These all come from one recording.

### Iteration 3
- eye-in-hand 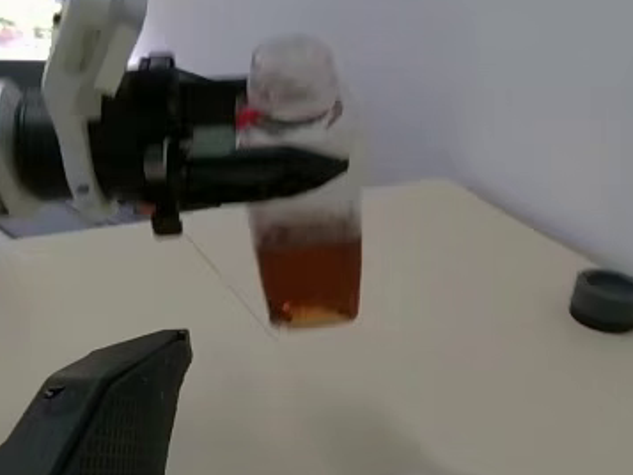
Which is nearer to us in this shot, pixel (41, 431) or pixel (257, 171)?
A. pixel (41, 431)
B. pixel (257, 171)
A

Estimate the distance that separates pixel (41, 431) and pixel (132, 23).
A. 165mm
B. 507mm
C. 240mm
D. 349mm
C


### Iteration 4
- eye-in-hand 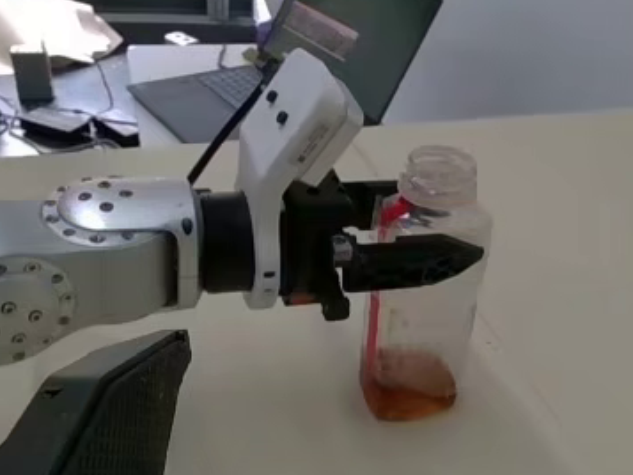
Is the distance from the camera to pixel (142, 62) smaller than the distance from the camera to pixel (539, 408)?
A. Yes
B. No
B

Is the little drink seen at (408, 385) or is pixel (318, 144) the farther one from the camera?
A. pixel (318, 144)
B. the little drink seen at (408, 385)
B

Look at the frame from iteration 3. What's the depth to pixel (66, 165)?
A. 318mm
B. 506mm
A

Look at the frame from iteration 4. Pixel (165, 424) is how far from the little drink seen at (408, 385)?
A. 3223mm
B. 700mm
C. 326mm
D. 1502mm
C

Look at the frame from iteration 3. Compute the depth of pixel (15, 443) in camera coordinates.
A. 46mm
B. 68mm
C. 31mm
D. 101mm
B

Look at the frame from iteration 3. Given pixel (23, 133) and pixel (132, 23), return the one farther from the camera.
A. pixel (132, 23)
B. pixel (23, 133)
B

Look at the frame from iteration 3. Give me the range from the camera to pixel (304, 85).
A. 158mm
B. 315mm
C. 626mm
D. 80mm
B

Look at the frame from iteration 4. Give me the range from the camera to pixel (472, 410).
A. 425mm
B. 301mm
A

